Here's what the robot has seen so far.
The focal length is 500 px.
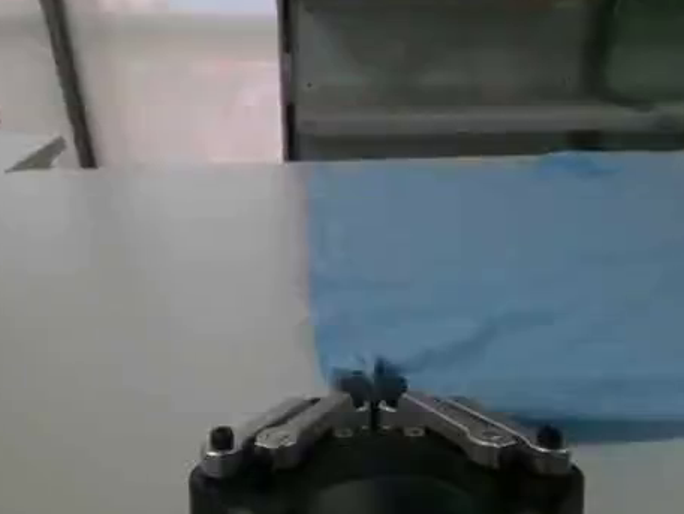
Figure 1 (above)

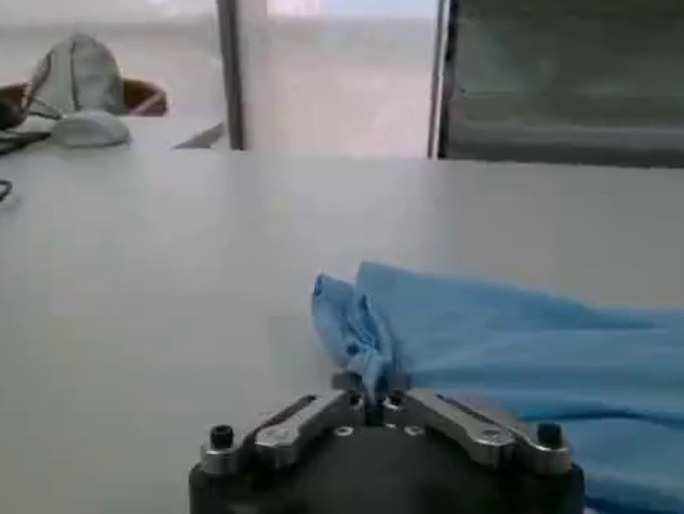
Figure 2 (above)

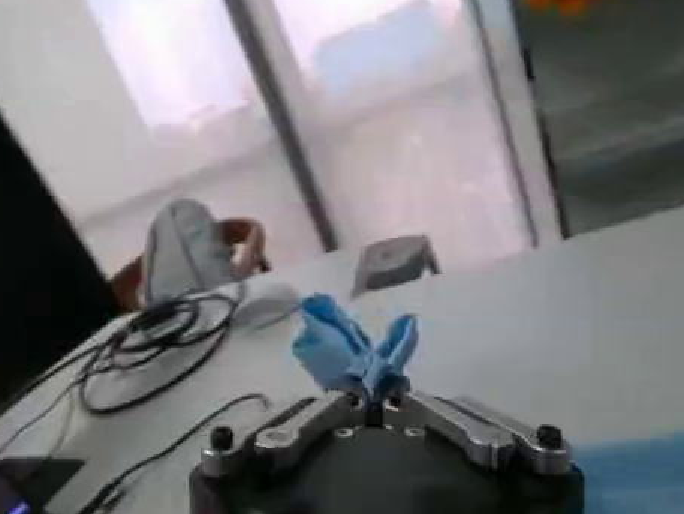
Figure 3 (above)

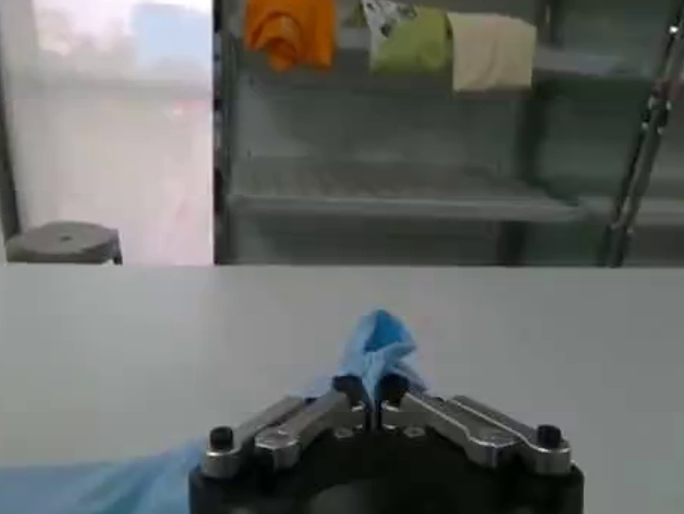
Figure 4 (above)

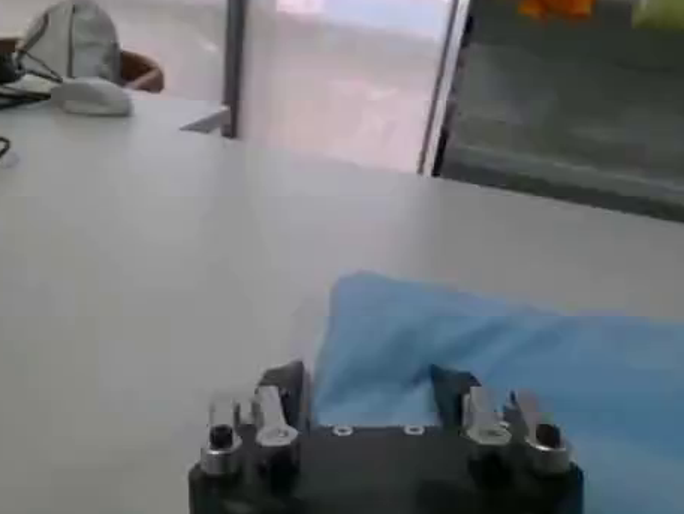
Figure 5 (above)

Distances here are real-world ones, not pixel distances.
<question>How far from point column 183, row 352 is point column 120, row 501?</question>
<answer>About 7 cm apart.</answer>
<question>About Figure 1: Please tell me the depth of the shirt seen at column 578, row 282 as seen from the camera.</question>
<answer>The camera is 37 cm from the shirt seen at column 578, row 282.</answer>
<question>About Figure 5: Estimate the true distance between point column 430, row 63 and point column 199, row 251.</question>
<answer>That's roughly 146 cm.</answer>
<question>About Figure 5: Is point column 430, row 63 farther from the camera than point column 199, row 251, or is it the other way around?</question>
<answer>Point column 430, row 63, it's more distant.</answer>
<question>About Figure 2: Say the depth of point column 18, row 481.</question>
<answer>Close to 17 cm.</answer>
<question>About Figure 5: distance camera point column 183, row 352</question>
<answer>22 cm.</answer>
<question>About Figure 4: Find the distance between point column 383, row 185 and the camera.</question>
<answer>It's 130 cm away.</answer>
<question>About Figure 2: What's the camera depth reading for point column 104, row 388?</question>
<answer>The depth is 21 cm.</answer>
